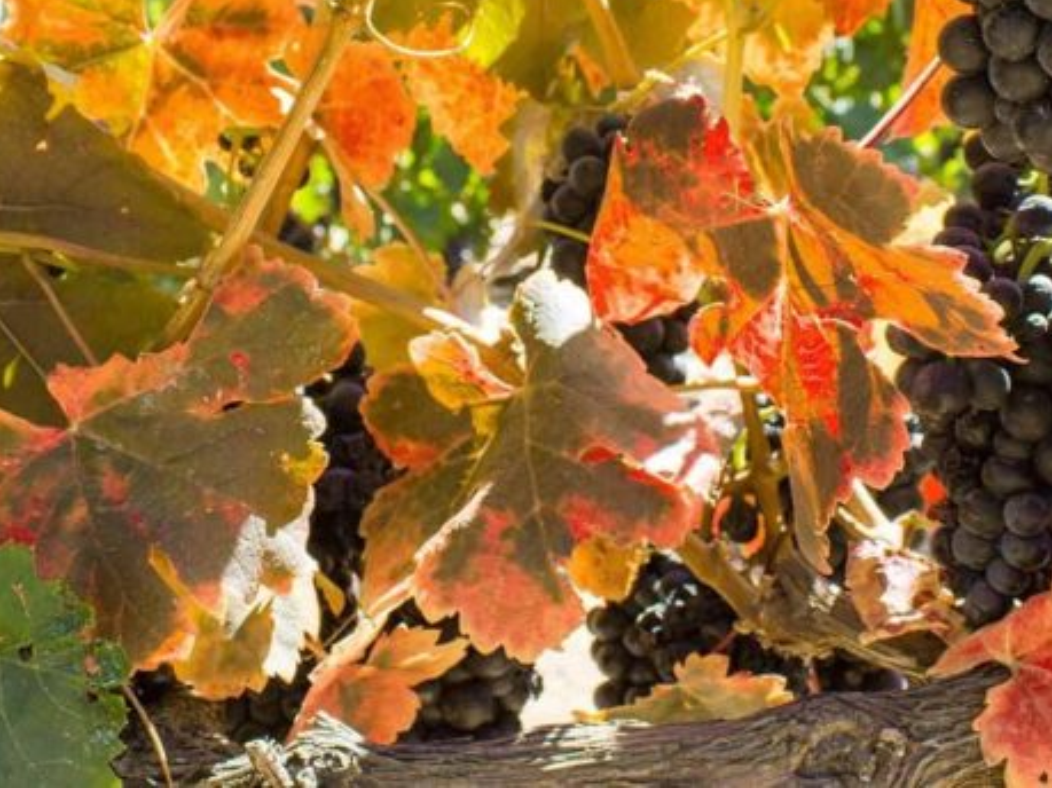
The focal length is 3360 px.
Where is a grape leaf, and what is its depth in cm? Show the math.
Pixel: (787, 282)
Opposite edges: (636, 117), (904, 452)
Apparent size = √((904 − 636)² + (452 − 117)²) = 429 px
True size ≈ 11.6 cm
Depth = focal length × true size / apparent size = 3360 × 11.6 / 429 = 90.9 cm
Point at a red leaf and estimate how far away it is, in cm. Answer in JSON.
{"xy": [152, 468], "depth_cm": 88.4}
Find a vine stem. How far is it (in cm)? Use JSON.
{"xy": [292, 127], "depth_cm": 94.8}
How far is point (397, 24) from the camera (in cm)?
109.3
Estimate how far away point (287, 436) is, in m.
0.883
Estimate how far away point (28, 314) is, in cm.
99.0
